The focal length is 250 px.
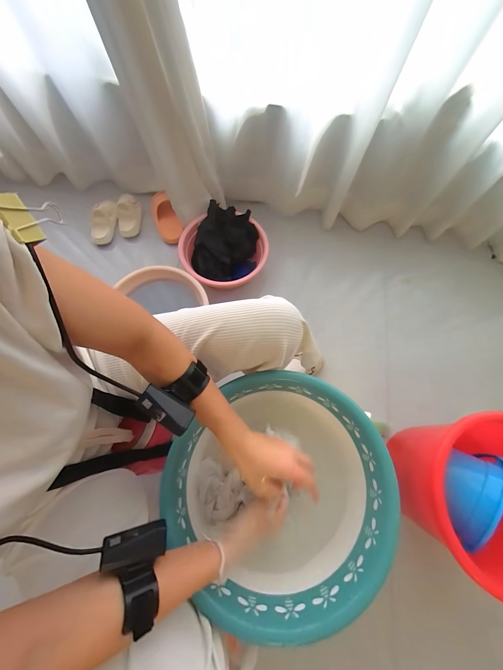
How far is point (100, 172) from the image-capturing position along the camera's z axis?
91.7 centimetres

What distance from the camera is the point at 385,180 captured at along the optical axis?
86.8 cm

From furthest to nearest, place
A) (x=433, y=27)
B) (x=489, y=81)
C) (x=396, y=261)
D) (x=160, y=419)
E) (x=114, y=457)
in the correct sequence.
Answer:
(x=396, y=261) > (x=489, y=81) > (x=433, y=27) > (x=114, y=457) > (x=160, y=419)

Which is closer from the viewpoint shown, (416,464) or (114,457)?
(114,457)

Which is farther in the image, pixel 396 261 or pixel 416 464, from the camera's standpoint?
pixel 396 261

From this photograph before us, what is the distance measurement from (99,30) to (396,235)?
106.7 cm

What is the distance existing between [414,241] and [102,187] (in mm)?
1264

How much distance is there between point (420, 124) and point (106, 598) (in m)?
1.178

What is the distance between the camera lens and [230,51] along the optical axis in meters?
0.512

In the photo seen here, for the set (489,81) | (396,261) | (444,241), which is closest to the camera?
(489,81)

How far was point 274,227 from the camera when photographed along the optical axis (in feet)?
3.477

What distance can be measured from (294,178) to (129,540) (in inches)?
40.39

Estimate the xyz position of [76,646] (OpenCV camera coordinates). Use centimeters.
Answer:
(-16.2, 28.7, 23.2)

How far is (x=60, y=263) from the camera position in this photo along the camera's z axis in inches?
8.91

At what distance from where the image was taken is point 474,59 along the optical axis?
1.890ft

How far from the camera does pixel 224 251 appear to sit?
842 millimetres

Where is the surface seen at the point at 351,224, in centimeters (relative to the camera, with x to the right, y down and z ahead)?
(41.0, -45.6, 103.2)

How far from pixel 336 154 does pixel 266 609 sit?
1099mm

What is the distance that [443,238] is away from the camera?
1018mm

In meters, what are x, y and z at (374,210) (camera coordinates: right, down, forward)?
(0.472, -0.479, 0.967)

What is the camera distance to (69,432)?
25.2cm

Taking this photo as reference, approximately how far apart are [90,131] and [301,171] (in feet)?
2.248

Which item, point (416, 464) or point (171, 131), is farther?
point (171, 131)
